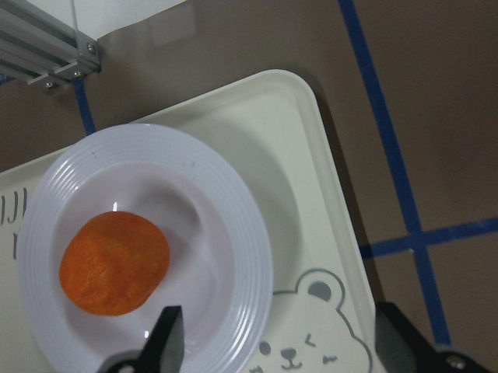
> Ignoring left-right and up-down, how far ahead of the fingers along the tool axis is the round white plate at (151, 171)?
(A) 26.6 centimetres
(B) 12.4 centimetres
B
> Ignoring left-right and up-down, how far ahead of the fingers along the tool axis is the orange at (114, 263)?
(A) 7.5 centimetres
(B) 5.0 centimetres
A
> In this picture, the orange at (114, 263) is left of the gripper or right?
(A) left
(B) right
A
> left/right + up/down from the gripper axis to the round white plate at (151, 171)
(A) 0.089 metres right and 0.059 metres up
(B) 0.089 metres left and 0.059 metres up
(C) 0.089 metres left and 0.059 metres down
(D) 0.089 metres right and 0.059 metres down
B
